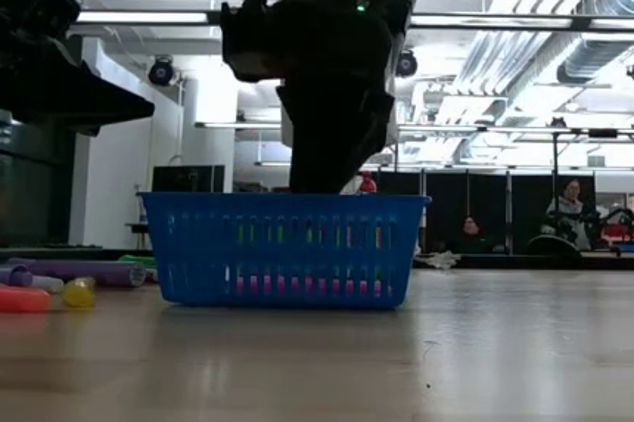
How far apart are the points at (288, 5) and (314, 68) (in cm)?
5.4
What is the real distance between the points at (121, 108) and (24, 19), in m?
0.098
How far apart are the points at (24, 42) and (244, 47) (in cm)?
18.1
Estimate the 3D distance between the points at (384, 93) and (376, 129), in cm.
6.0
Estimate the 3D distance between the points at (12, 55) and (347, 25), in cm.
27.3
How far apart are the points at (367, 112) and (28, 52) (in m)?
0.263
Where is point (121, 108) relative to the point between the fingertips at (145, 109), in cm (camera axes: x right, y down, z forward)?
-1.1, 0.2, -1.6
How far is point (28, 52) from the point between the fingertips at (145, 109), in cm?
8.4
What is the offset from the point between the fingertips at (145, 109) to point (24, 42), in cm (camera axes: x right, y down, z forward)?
-6.5, -4.0, -4.6
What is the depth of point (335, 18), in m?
0.222
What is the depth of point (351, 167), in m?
0.321
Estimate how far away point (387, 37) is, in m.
0.224
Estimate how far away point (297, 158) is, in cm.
28.4
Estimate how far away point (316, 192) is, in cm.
28.6
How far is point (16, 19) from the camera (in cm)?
36.4
